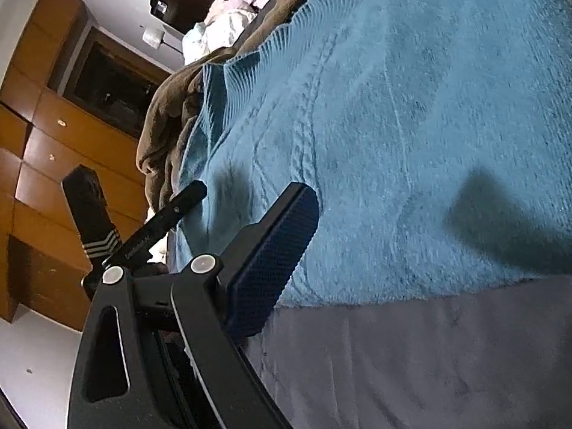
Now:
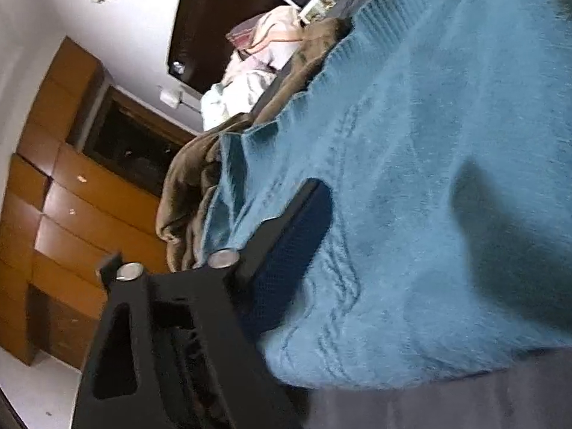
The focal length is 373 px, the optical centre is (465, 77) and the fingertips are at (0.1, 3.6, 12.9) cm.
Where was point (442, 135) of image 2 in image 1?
[415, 62]
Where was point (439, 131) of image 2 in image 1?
[412, 58]
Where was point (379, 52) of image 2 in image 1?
out of view
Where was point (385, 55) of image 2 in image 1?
out of view
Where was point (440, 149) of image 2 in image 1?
[412, 75]
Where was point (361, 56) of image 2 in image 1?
out of view
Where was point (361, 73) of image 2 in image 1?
[343, 5]
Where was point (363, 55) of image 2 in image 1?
out of view
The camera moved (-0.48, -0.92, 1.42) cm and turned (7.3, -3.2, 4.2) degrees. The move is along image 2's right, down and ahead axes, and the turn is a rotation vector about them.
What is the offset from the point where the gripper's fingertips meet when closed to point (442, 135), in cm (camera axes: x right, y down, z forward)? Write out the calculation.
Match in image 1: (415, 62)
Lens distortion: small
Without the rotation = (415, 62) rotated by (-7.3, 3.2, -4.2) degrees = (437, 112)
Disparity in y = 112 - 135 = -23 px
Pixels from centre = 112 - 77 = 35 px
Depth = (focal length * move down - pixels from centre * move ahead) / disparity = (373 * (-0.92) - 35 * 1.42) / (-23) = (-343.16 - 49.7) / (-23) = -392.86 / (-23) = 17.1 cm
Right of the camera = (x - centre x) * depth / focal length = (442 - 465) * 17.1 / 373 = -1.1 cm
Down from the camera = (y - centre y) * depth / focal length = (135 - 77) * 17.1 / 373 = 2.7 cm
Offset = (right, down, depth) - fingertips = (-1.1, 2.7, 17.1) - (0.1, 3.6, 12.9) = (-1.2, -0.9, 4.2) cm
Between the fingers? no
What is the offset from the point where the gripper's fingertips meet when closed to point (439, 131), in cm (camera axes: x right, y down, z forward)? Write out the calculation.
Match in image 1: (412, 58)
Lens distortion: small
Without the rotation = (412, 58) rotated by (-7.3, 3.2, -4.2) degrees = (434, 109)
Disparity in y = 109 - 131 = -22 px
Pixels from centre = 109 - 77 = 32 px
Depth = (focal length * move down - pixels from centre * move ahead) / disparity = (373 * (-0.92) - 32 * 1.42) / (-22) = (-343.16 - 45.44) / (-22) = -388.6 / (-22) = 17.7 cm
Right of the camera = (x - centre x) * depth / focal length = (439 - 465) * 17.7 / 373 = -1.2 cm
Down from the camera = (y - centre y) * depth / focal length = (131 - 77) * 17.7 / 373 = 2.6 cm
Offset = (right, down, depth) - fingertips = (-1.2, 2.6, 17.7) - (0.1, 3.6, 12.9) = (-1.3, -1.0, 4.8) cm
Between the fingers? no
